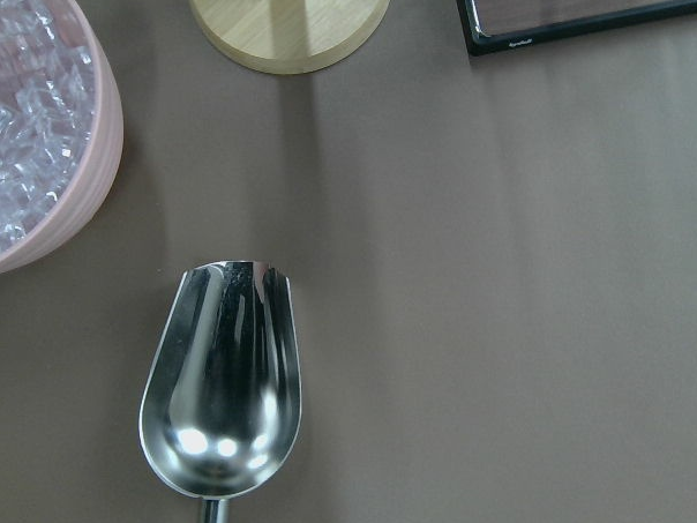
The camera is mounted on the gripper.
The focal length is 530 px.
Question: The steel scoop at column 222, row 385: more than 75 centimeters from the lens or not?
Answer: No

